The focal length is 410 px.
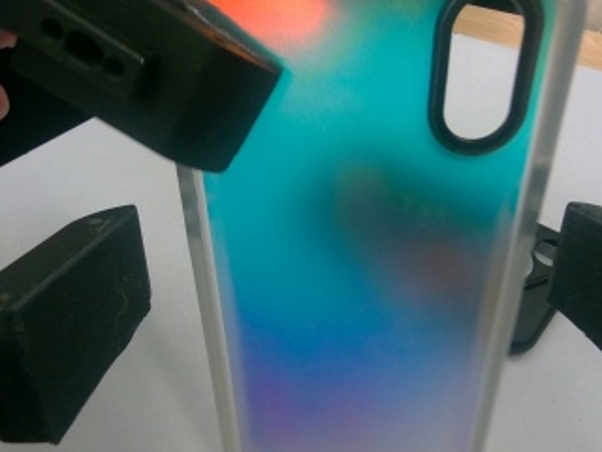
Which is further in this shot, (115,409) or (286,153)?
(115,409)

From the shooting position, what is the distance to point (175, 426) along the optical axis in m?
0.202

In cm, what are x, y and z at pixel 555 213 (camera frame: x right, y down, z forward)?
(15.4, -0.7, 23.9)

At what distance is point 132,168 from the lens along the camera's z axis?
347 mm

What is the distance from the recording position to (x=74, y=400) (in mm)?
64

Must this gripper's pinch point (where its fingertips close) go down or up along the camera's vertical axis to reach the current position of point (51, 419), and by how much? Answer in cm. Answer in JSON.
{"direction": "down", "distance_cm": 2.1}

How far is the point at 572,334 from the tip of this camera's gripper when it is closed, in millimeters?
151

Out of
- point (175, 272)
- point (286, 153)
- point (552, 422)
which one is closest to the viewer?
point (286, 153)

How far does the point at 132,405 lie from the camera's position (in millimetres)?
214

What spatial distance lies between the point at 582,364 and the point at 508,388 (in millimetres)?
37

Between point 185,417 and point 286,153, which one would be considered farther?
point 185,417

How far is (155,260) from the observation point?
27.6 centimetres

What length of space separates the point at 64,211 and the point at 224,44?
31.0cm

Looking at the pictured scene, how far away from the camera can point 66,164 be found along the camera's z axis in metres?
0.369

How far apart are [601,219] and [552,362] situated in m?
0.143

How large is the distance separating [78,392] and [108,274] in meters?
0.019

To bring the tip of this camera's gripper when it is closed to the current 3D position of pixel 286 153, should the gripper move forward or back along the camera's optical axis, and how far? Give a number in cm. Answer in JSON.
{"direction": "back", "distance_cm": 2.8}

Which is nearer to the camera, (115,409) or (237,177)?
(237,177)

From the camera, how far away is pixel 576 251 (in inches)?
3.14

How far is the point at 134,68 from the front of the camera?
0.215ft

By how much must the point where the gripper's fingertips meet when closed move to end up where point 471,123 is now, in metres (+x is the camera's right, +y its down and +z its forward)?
(0.116, -0.085, 0.194)

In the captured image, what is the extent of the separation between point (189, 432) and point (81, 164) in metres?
0.264

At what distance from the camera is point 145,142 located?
0.238 feet

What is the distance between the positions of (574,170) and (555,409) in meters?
0.159

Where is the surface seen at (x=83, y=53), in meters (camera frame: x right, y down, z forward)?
(-0.035, -0.028, 0.067)

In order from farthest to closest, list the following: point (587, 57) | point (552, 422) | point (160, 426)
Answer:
1. point (587, 57)
2. point (160, 426)
3. point (552, 422)

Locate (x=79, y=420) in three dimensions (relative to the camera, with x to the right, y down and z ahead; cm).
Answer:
(-11.3, 10.0, 21.4)
